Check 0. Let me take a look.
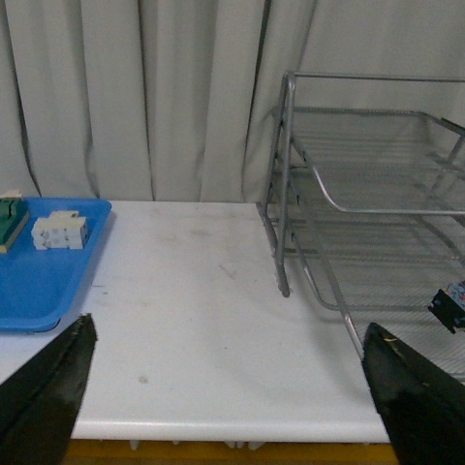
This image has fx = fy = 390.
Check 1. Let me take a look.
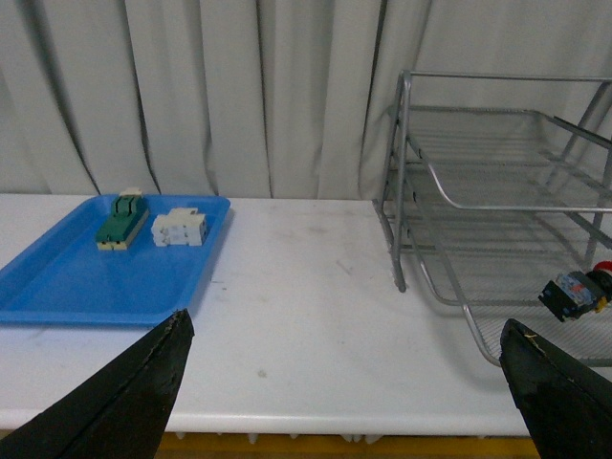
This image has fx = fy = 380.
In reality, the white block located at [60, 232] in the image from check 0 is 8.0 cm wide.
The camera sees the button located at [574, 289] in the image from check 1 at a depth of 32.5 cm.
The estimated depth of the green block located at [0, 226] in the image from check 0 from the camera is 59.6 cm.
